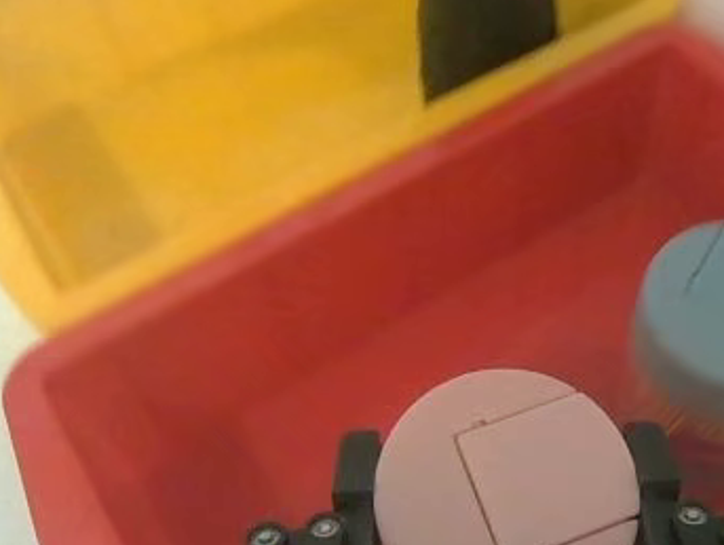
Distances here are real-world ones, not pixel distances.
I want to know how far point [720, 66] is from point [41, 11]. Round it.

26 centimetres

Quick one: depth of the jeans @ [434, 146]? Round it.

I'd need a view that shows the jeans, and this one doesn't.

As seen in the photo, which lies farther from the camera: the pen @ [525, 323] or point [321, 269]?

I don't see any pen in this image.

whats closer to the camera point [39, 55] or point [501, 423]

point [501, 423]

